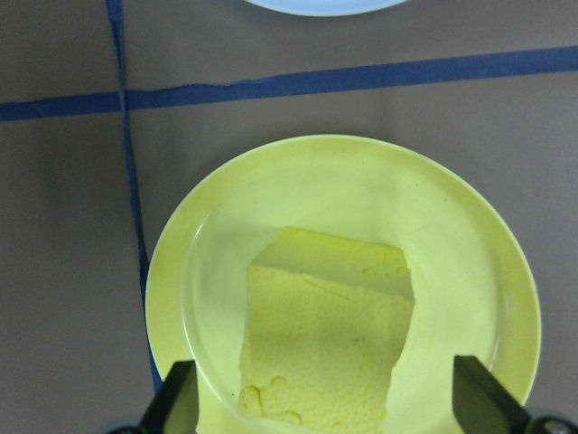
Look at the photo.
### I want to know how far the yellow block located at column 325, row 334 is from the camera. Tell me briefly.
Looks like 7.2in.

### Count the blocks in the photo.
One block

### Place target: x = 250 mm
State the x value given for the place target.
250 mm

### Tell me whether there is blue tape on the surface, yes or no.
Yes, there is

### Which has more distance from the camera: the spot at pixel column 24, row 146 or the yellow plate located at column 362, row 171? Tell me briefly.
That's the spot at pixel column 24, row 146.

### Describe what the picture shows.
A yellow foam-like block sits on a yellow plate on a grey surface marked with blue tape lines, with part of another light-coloured round object at the top edge and dark gripper fingers at the bottom.

